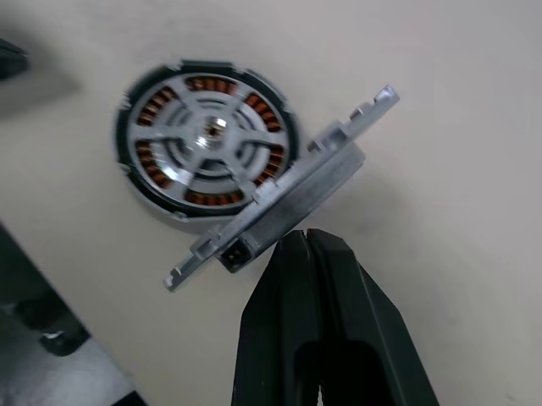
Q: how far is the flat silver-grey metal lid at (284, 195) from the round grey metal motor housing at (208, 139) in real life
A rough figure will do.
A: 9 centimeters
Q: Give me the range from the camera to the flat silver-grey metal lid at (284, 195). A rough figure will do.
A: 9 centimeters
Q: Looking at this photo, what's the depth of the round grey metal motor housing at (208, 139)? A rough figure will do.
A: 17 centimeters
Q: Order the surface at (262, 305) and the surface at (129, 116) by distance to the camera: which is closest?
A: the surface at (262, 305)
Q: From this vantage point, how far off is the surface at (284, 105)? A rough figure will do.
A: 19 centimeters
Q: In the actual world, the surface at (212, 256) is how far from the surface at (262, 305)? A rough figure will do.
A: 3 centimeters
